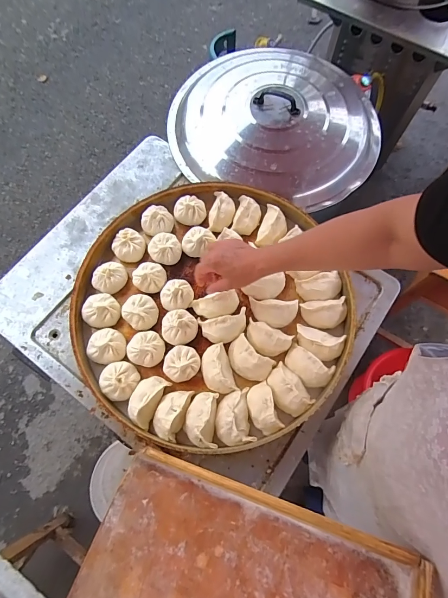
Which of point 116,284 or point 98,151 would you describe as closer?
point 116,284

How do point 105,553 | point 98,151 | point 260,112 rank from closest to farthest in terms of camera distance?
1. point 105,553
2. point 260,112
3. point 98,151

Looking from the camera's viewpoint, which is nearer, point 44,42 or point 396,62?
point 396,62

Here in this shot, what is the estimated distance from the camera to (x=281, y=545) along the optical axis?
392mm

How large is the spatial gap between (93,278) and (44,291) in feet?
0.50

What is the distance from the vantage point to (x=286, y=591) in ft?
1.20

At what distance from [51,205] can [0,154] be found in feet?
1.30

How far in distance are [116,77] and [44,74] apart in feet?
1.24

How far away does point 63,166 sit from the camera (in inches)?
63.08

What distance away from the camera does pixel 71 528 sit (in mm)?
1149

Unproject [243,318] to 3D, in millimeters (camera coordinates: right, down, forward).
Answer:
(38, 38, 641)

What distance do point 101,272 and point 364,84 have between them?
957 mm

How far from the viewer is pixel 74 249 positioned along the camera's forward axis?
0.76 m

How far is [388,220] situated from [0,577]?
31.63 inches

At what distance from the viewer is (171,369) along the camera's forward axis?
1.985 feet

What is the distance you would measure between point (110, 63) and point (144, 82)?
0.20 meters

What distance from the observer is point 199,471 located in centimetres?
42.5

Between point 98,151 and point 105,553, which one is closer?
point 105,553

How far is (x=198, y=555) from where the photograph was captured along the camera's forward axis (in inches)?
15.95

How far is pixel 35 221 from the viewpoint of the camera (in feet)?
4.98

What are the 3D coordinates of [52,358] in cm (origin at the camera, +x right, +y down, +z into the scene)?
(-35.7, 12.4, 68.5)

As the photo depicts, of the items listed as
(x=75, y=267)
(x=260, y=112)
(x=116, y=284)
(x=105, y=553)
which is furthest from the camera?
(x=260, y=112)

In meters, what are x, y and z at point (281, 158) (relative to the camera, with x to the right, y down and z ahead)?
(0.140, -0.340, 0.795)
